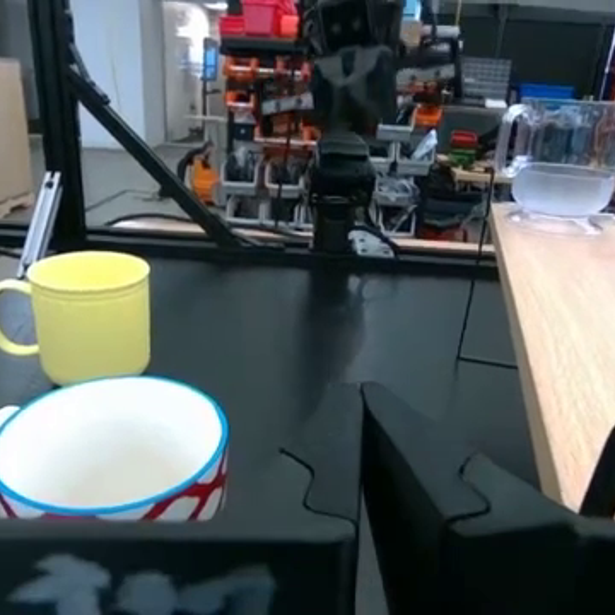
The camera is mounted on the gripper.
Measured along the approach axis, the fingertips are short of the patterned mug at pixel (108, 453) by 99 mm.
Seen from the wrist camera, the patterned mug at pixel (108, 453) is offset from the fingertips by 93 mm left.
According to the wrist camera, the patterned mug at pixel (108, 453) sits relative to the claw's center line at 82 mm down.
